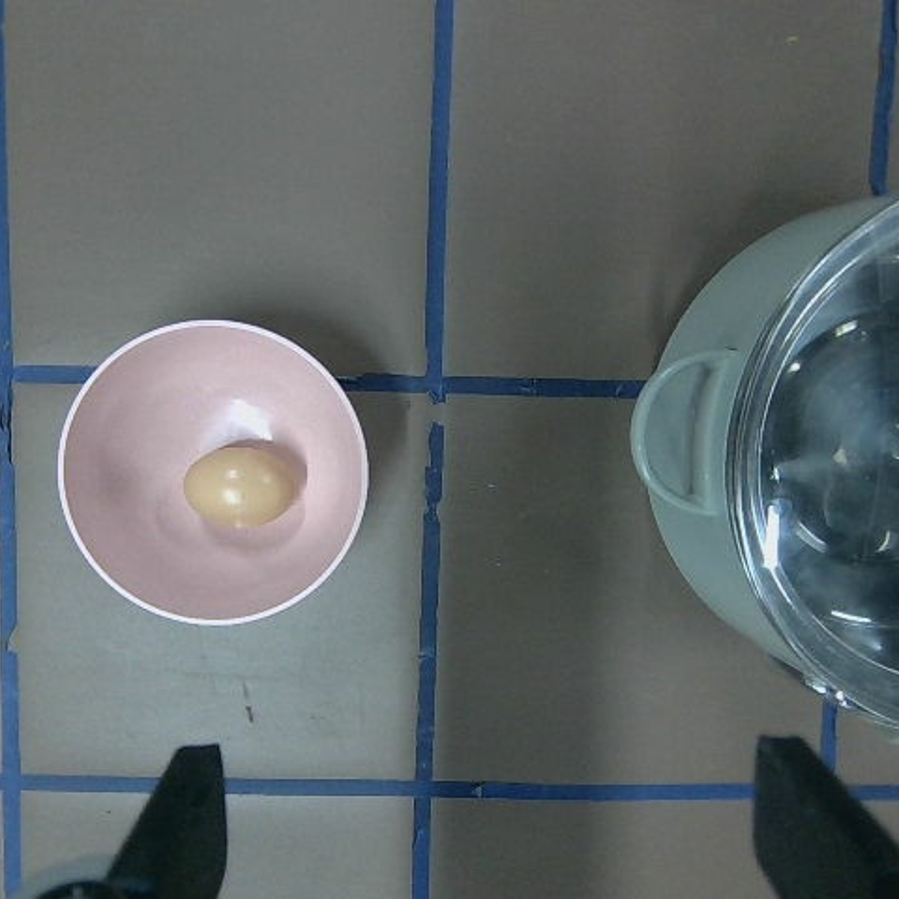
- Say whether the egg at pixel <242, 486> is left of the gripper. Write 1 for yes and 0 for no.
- 1
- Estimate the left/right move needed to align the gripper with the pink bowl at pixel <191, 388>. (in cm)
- 13.5cm to the left.
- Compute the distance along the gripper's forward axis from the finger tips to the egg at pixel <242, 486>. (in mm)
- Approximately 290mm.
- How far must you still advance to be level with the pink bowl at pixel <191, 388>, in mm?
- Approximately 316mm.
